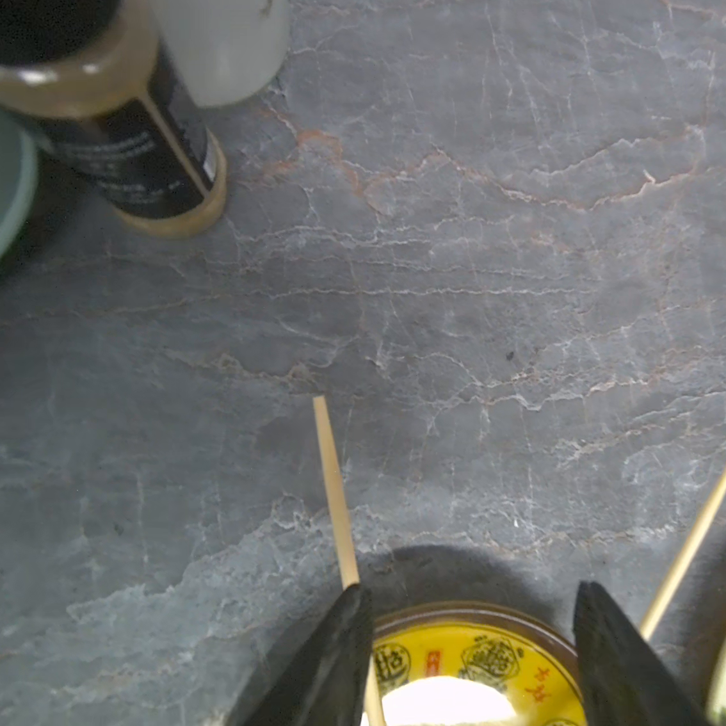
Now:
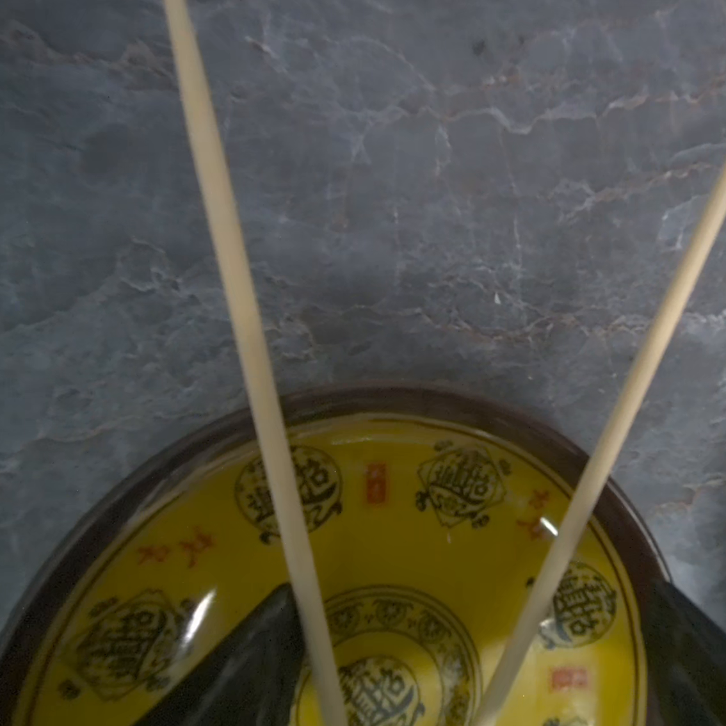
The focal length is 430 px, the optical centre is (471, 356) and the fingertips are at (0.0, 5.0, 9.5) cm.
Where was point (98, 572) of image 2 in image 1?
out of view
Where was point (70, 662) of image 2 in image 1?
out of view
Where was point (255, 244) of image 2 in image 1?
[363, 493]
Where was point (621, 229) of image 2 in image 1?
[598, 471]
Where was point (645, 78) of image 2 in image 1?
[614, 370]
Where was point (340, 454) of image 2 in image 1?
[411, 645]
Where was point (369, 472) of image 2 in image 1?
[428, 657]
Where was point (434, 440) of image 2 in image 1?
[473, 634]
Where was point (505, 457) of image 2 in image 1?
[520, 646]
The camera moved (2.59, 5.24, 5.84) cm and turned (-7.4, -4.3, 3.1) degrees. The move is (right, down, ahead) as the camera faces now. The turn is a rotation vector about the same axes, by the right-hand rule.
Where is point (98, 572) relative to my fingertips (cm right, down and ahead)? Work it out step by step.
Match in image 1: out of view, so can't triangulate
Depth: about 8.3 cm
Right of the camera: about -7.2 cm
Down from the camera: about 3.9 cm
Offset = (right, down, depth) - fingertips = (-7.2, 3.9, 8.3) - (0.0, 5.0, 9.5) = (-7.2, -1.1, -1.2) cm
Between the fingers? no
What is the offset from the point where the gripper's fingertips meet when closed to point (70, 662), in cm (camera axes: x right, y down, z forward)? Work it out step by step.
Match in image 1: out of view, so can't triangulate
Depth: about 8.4 cm
Right of the camera: about -7.9 cm
Down from the camera: about 5.6 cm
Offset = (right, down, depth) - fingertips = (-7.9, 5.6, 8.4) - (0.0, 5.0, 9.5) = (-7.9, 0.6, -1.1) cm
Between the fingers? no
